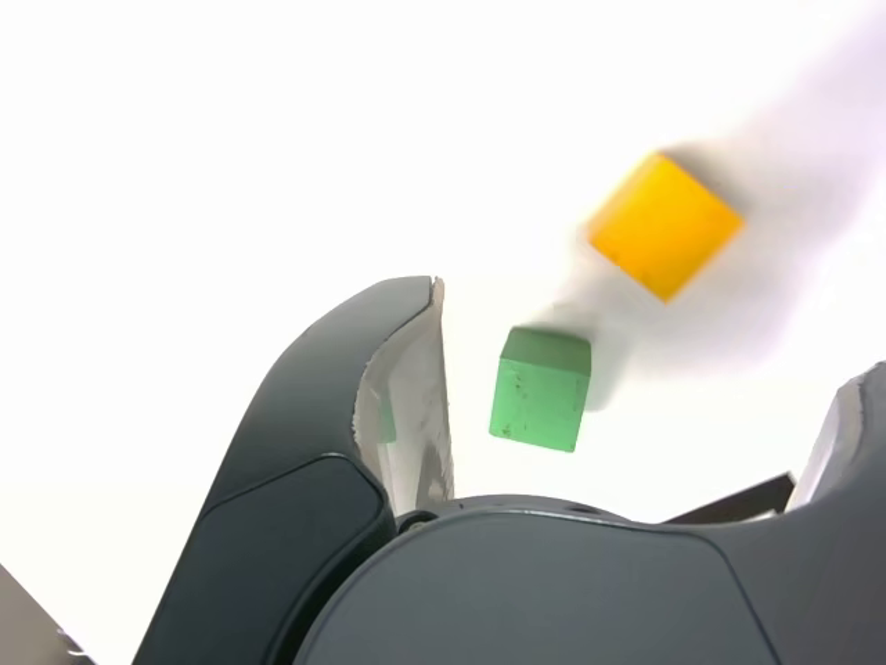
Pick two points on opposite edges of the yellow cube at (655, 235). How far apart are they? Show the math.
Physical span ≈ 4.2 cm
Edges: (625, 273), (699, 182)
Span in pixels = √((699 − 625)² + (273 − 182)²) = 117 px
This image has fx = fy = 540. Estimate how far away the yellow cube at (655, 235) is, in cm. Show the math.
Distance from the camera = focal length × physical span / span in pixels = 540 × 4.2 / 117 = 19.4 cm
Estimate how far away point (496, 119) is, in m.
0.24
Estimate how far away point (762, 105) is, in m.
0.21
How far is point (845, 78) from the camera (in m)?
0.20
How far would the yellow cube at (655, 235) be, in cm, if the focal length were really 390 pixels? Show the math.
Distance from the camera = focal length × physical span / span in pixels = 390 × 4.2 / 117 = 14.0 cm
